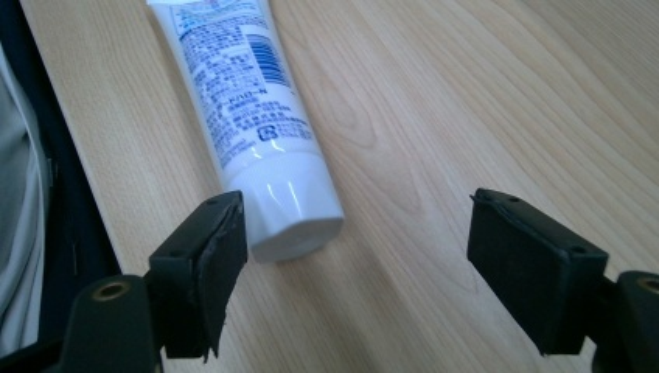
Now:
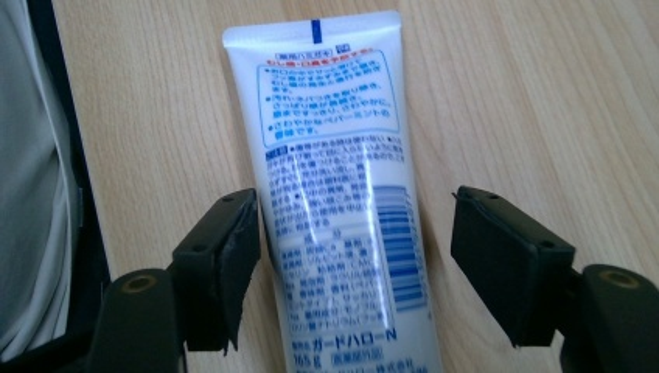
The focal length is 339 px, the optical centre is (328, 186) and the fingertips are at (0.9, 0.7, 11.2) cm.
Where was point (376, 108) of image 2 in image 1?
[246, 6]
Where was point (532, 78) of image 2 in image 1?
out of view
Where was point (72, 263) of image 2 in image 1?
[45, 225]
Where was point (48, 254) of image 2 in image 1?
[23, 216]
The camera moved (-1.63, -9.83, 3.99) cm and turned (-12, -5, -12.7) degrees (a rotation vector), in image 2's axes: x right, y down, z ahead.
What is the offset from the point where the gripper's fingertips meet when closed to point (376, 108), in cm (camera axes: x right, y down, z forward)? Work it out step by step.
Match in image 1: (246, 6)
Lens distortion: small
Without the rotation = (246, 6) rotated by (12, 5, 12.7) degrees = (322, -108)
Shift in y = -108 - 108 = -216 px
Pixels from centre = -108 - 186 = -294 px
Depth = (focal length · move down - pixels from centre · move ahead) / shift = (339 · (-9.83) - (-294) · 3.99) / (-216) = (-3332.37 - (-1173.06)) / (-216) = -2159.31 / (-216) = 10.0 cm
Right of the camera = (x - centre x) · depth / focal length = (376 - 328) · 10.0 / 339 = 1.4 cm
Down from the camera = (y - centre y) · depth / focal length = (108 - 186) · 10.0 / 339 = -2.3 cm
From the fingertips = (right, down, depth) - fingertips = (1.4, -2.3, 10.0) - (0.9, 0.7, 11.2) = (0.5, -3.0, -1.2) cm
Would closing now pinch that exact spot? no
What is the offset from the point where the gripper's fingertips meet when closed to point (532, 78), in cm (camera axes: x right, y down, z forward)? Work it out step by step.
Match in image 1: out of view, so can't triangulate
Depth ≈ 12.5 cm
Right of the camera = (x - centre x) · depth / focal length = (532 - 328) · 12.5 / 339 = 7.5 cm
Down from the camera = (y - centre y) · depth / focal length = (78 - 186) · 12.5 / 339 = -4.0 cm
From the fingertips = (right, down, depth) - fingertips = (7.5, -4.0, 12.5) - (0.9, 0.7, 11.2) = (6.6, -4.7, 1.3) cm
Would closing now pinch that exact spot? no
